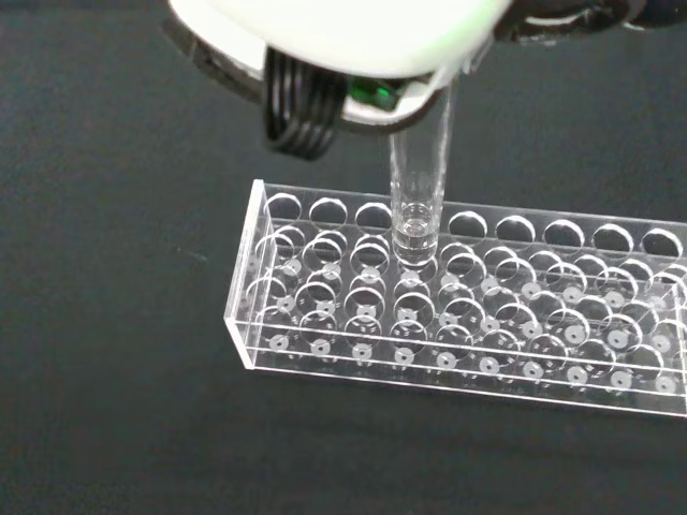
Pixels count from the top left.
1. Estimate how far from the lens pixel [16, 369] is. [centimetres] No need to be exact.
37 centimetres
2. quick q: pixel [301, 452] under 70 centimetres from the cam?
Yes
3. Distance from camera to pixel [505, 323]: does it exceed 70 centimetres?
No
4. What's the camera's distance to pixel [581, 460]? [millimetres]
342 millimetres
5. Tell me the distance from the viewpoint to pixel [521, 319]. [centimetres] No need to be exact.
37 centimetres
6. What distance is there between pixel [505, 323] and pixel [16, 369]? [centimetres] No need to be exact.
27 centimetres
